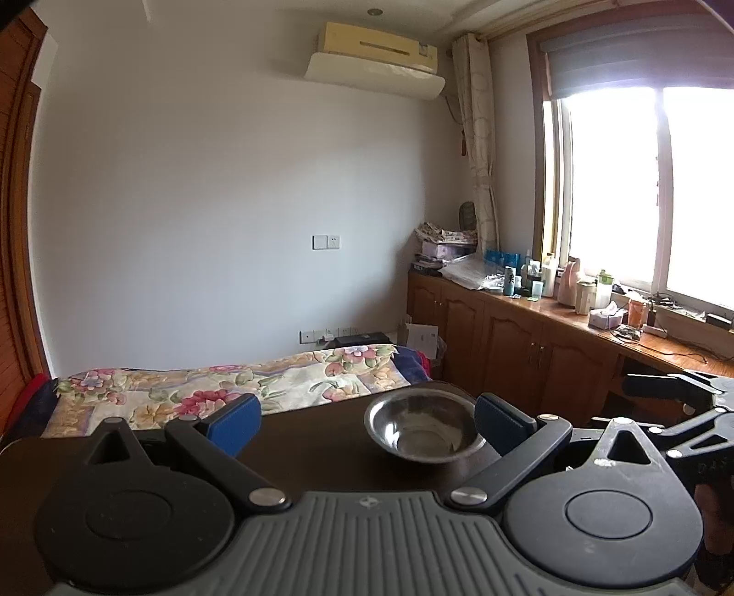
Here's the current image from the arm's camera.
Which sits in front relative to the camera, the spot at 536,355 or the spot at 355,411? The spot at 355,411
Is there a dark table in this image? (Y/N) Y
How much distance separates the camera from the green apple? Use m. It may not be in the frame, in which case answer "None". None
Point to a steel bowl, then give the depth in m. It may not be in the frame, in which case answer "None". 425,427, 0.38 meters
